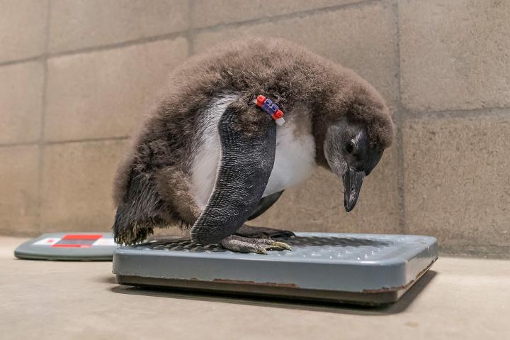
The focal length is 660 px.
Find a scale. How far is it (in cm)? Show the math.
Location: (286, 270)
Opposite edges: (113, 270), (436, 258)
Size in pixels = √((436 - 113)² + (270 - 258)²) = 323 px
Real size ≈ 34.6 cm
Depth = focal length · real size / size in pixels = 660 · 34.6 / 323 = 70.7 cm
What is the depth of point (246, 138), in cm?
74.7
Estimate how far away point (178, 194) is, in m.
0.773
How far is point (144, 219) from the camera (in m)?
0.792
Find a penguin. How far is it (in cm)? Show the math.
Location: (246, 143)
Opposite edges: (115, 202), (372, 87)
Size in pixels = √((372 - 115)² + (202 - 87)²) = 282 px
Real size ≈ 33.3 cm
Depth = focal length · real size / size in pixels = 660 · 33.3 / 282 = 77.9 cm
